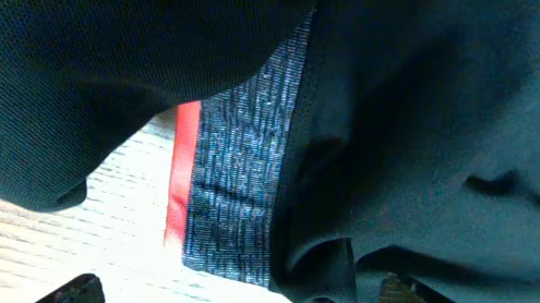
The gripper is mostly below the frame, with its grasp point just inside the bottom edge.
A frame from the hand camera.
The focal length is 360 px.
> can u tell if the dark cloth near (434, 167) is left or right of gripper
Right.
